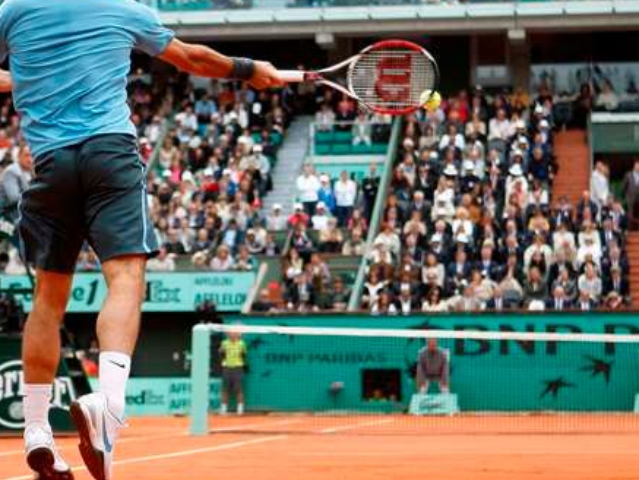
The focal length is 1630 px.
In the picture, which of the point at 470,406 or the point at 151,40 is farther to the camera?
the point at 470,406

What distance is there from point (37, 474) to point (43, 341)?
1.91 feet

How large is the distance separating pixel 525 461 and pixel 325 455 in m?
1.99

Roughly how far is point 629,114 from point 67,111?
3189 centimetres

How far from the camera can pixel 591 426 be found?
72.7 feet

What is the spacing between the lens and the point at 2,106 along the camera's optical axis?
39801 mm

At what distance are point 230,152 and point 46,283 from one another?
29698 mm

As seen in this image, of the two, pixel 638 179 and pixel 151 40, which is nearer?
pixel 151 40

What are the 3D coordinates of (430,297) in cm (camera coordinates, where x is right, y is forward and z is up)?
(188, 2774, -98)

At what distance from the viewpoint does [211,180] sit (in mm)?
34687

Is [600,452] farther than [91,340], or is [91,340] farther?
[91,340]

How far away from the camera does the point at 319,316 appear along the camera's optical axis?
26910 millimetres

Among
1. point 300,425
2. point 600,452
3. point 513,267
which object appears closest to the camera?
point 600,452

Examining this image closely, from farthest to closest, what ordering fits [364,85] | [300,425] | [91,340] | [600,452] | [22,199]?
[91,340], [300,425], [600,452], [364,85], [22,199]

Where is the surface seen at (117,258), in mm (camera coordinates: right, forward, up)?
(-794, 6428, -72)

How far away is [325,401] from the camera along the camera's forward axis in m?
25.0

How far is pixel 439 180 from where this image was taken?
3226cm

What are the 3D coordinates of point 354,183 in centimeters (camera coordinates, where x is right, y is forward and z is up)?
(71, 3312, 114)

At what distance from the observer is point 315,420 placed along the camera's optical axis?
24.0m

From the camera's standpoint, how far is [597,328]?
26.1 meters

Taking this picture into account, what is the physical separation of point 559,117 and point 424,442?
69.6ft

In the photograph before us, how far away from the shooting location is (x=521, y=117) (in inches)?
1367

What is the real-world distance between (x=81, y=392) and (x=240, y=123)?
64.4 ft
